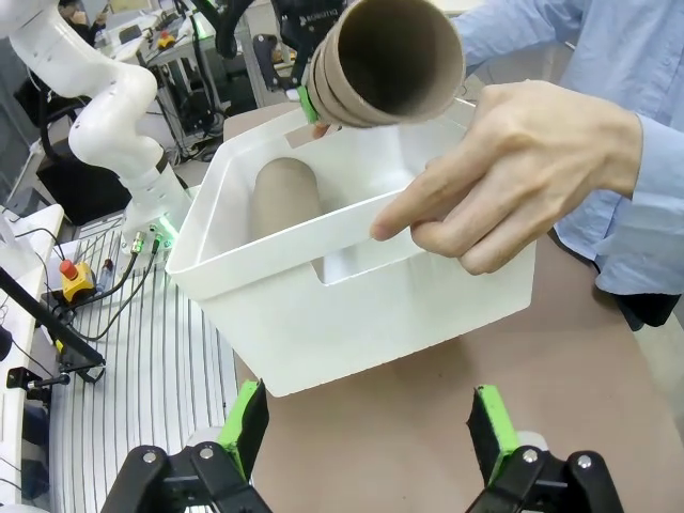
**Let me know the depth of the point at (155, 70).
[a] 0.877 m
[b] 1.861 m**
b

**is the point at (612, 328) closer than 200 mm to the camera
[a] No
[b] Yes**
a

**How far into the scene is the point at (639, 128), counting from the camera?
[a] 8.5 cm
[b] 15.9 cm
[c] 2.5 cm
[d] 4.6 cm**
b

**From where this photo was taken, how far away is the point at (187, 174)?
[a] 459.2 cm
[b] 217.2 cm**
b

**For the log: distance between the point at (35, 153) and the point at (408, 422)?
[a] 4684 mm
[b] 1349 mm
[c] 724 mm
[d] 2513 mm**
a

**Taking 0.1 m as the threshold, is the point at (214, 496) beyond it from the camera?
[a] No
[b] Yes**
a

